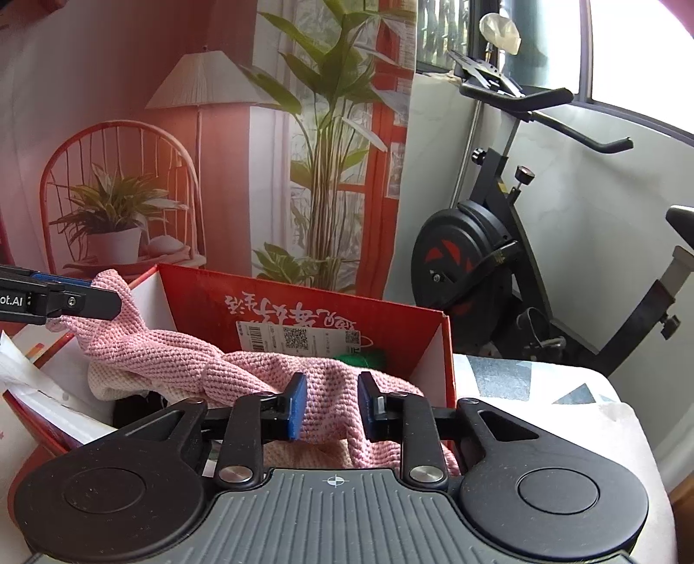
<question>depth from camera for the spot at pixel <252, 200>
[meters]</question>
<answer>Roughly 0.726m</answer>
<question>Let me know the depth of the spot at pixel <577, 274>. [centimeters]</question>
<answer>Roughly 85.9cm</answer>
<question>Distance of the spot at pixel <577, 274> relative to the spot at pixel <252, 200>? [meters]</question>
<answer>Roughly 1.027m</answer>
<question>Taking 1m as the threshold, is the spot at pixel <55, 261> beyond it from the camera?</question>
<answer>No</answer>
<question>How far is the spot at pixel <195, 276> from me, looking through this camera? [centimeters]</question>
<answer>Roughly 32.9cm</answer>
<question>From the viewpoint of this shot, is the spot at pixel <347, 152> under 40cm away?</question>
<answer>No</answer>
